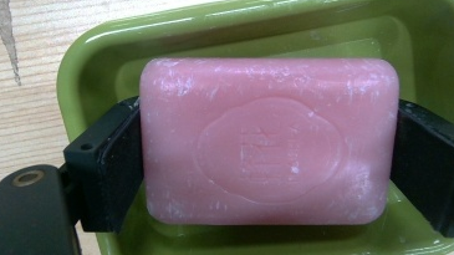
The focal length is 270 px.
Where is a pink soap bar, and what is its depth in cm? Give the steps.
Location: (269, 129)
Edges: (143, 141), (392, 141)
Span in pixels = 392 − 143 = 249 px
Physical span ≈ 6.8 cm
Distance from the camera = focal length × physical span / span in pixels = 270 × 6.8 / 249 = 7.4 cm
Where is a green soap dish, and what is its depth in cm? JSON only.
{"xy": [402, 15], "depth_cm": 9.2}
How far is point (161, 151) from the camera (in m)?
0.073
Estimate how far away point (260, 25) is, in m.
0.084
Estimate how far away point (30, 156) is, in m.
0.124
